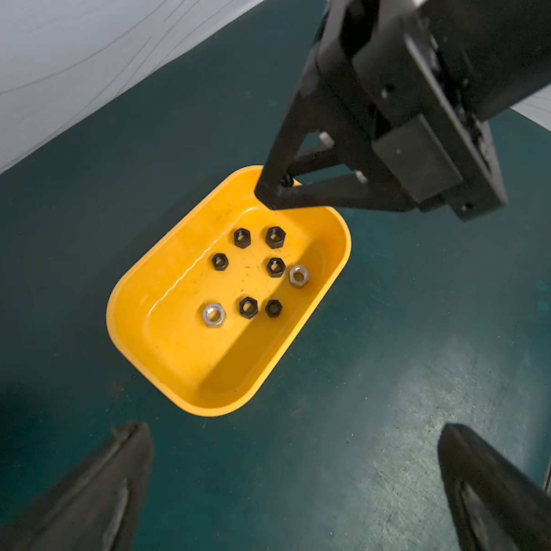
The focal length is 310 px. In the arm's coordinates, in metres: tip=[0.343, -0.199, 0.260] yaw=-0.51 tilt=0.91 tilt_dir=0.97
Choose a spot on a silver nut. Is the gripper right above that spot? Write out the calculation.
Silver nut: pixel (298, 274)
Where the gripper would land: (267, 427)
Error right in the picture ≈ 0.033 m
Error up in the picture ≈ 0.160 m
Picture right, in the arm's axes = (cos(yaw), sin(yaw)) = (cos(-0.51), sin(-0.51)) = (0.873, -0.488)
Picture up, in the arm's axes = (-sin(yaw), cos(yaw)) = (0.488, 0.873)
Move = error right · picture right + error up · picture up = 0.033 · (0.873, -0.488) + 0.160 · (0.488, 0.873) = (0.107, 0.124) m
Target = tip + move = (0.343, -0.199) + (0.107, 0.124) = (0.450, -0.075) m
Length of the move = √(0.107² + 0.124²) = 0.164 m
Lined up (within 0.02 m)? 0.164 ≥ 0.02, so no
